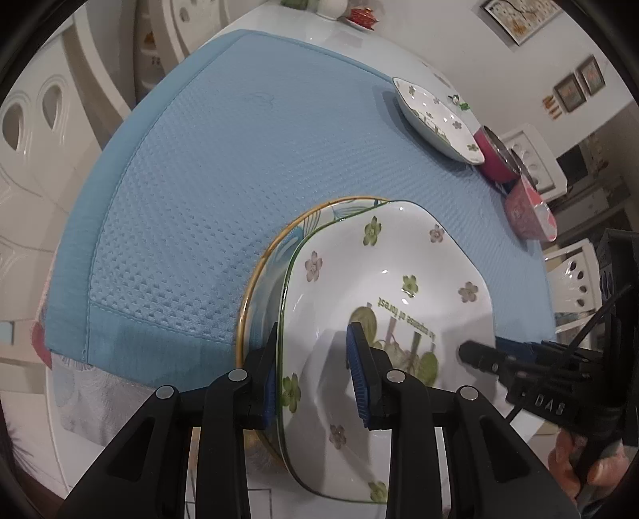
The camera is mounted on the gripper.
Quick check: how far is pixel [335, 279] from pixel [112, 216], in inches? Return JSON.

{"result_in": 5.8}

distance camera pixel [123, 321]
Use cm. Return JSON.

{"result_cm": 10.3}

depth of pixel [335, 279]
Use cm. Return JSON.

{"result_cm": 12.4}

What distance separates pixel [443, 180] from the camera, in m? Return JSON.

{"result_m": 0.275}

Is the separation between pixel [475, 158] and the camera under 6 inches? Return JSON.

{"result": false}

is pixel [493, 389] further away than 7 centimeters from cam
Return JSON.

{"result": true}

